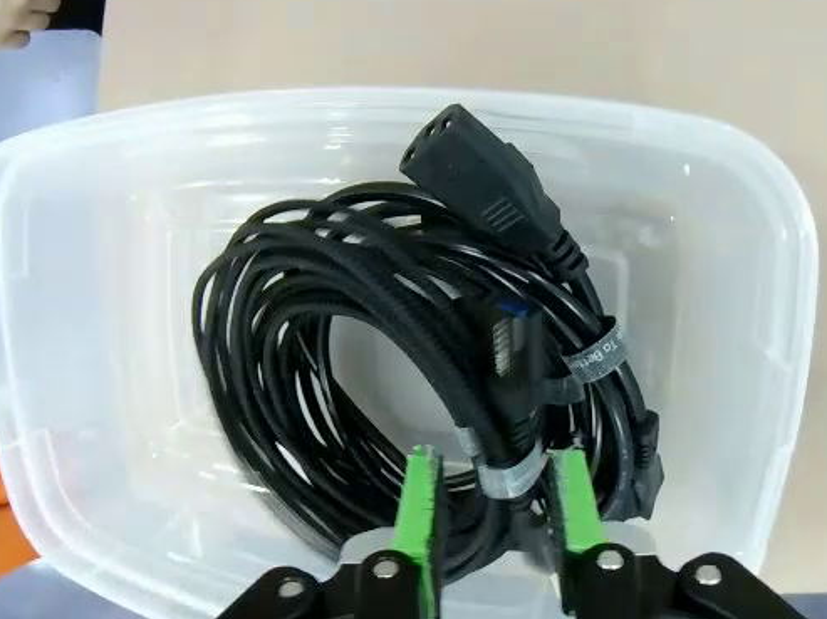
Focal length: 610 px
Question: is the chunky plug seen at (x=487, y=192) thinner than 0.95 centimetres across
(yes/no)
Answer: No.

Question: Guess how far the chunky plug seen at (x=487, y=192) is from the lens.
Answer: 153 millimetres.

